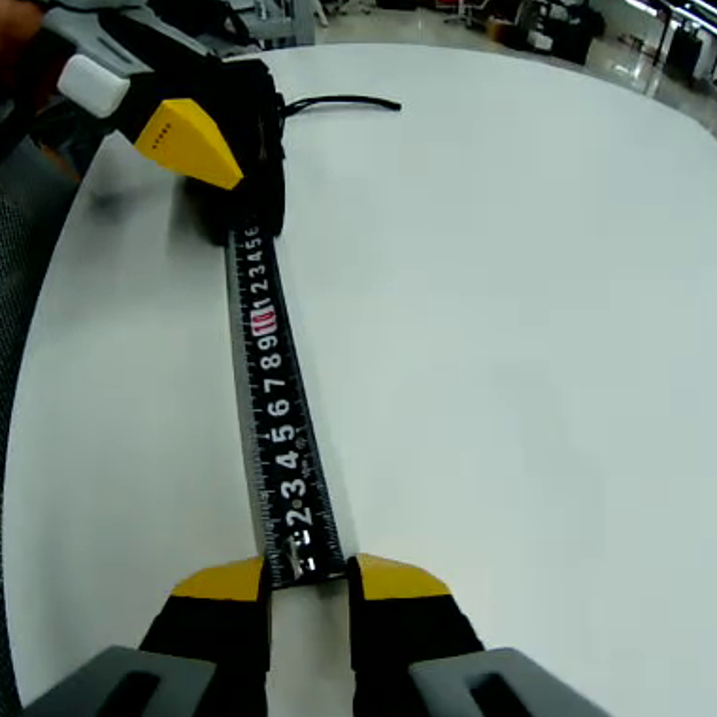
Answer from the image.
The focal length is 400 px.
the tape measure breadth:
0.024 m
